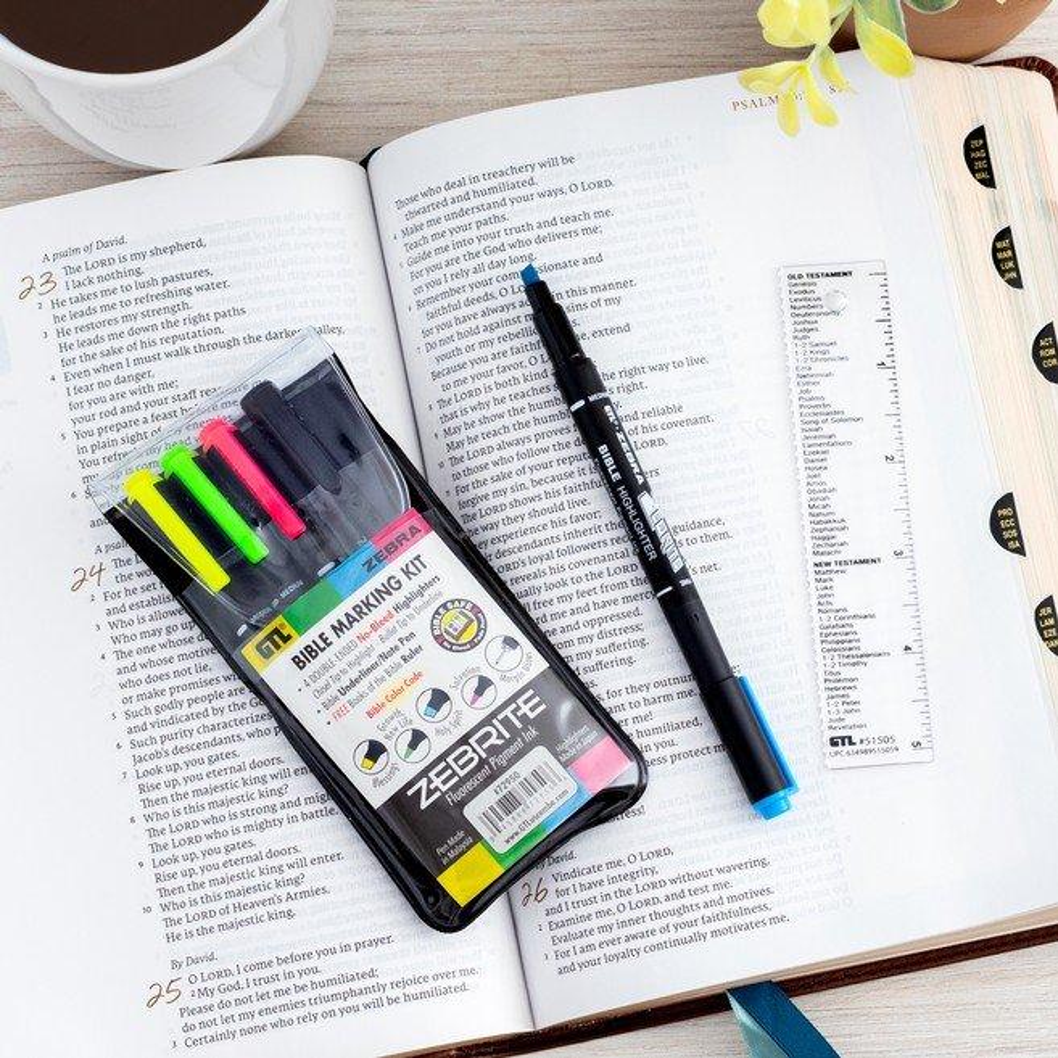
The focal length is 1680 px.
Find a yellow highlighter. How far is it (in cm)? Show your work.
Pixel: (174, 529)
Edges: (131, 474), (221, 588)
Span in pixels = √((221 - 131)² + (588 - 474)²) = 145 px
True span ≈ 3.8 cm
Distance from the camera = focal length × true span / span in pixels = 1680 × 3.8 / 145 = 44.0 cm
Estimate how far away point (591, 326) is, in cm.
46.4
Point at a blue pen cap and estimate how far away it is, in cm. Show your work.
Pixel: (780, 757)
Edges: (746, 677), (781, 814)
Span in pixels = √((781 - 746)² + (814 - 677)²) = 141 px
True span ≈ 3.8 cm
Distance from the camera = focal length × true span / span in pixels = 1680 × 3.8 / 141 = 45.3 cm
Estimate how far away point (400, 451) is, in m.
0.454
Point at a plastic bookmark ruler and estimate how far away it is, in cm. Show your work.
Pixel: (857, 512)
Edges: (833, 266), (876, 764)
Span in pixels = √((876 - 833)² + (764 - 266)²) = 500 px
True span ≈ 13.7 cm
Distance from the camera = focal length × true span / span in pixels = 1680 × 13.7 / 500 = 46.0 cm
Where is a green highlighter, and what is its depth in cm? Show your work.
Pixel: (213, 501)
Edges: (168, 450), (261, 559)
Span in pixels = √((261 - 168)² + (559 - 450)²) = 143 px
True span ≈ 3.8 cm
Distance from the camera = focal length × true span / span in pixels = 1680 × 3.8 / 143 = 44.6 cm
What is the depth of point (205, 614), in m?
0.445
